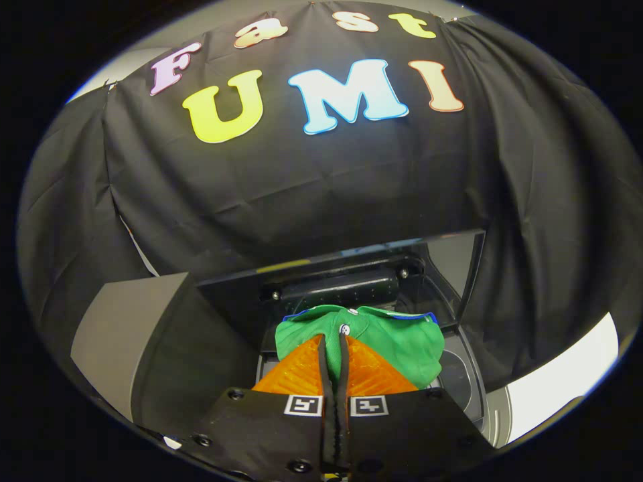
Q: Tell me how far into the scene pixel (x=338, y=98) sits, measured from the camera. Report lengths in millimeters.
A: Approximately 562 mm.
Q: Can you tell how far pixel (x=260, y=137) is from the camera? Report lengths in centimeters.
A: Approximately 64.6 cm.
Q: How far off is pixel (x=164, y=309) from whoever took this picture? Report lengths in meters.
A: Approximately 0.219 m.
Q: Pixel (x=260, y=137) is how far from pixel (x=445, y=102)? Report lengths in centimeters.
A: Approximately 70.2 cm.
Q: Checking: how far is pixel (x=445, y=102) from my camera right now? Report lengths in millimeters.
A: Approximately 533 mm.
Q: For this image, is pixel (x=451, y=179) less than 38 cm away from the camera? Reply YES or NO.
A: NO.
